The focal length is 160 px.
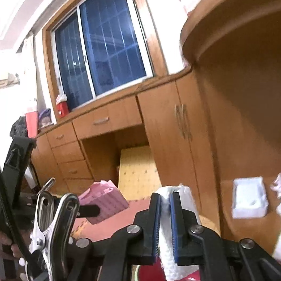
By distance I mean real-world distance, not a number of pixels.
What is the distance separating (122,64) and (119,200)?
1607mm

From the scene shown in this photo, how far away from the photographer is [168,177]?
93.1cm

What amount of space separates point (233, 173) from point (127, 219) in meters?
0.902

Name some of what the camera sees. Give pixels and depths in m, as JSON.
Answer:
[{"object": "white box", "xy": [248, 201], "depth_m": 0.270}, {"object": "curved wooden shelf", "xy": [253, 231], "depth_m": 0.220}, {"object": "white embossed paper", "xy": [166, 252], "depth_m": 0.108}]

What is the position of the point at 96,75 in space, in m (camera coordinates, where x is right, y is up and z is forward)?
(-0.528, 0.749, 1.766)

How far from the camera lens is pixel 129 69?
1573mm

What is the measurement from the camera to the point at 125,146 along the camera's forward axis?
1.592 metres

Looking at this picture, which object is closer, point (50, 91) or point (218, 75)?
point (218, 75)

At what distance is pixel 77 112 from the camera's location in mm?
1214

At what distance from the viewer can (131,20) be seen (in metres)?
1.359

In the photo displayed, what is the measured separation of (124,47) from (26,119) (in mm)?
1619

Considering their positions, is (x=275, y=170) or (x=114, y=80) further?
(x=114, y=80)

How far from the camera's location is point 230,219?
11.00 inches

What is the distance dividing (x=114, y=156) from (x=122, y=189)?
1.054 feet

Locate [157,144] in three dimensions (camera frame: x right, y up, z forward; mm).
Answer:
(95, -22, 910)

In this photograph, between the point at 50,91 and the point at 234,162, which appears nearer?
the point at 234,162

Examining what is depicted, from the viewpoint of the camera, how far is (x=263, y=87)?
0.983 ft

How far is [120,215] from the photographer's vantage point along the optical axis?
1152mm
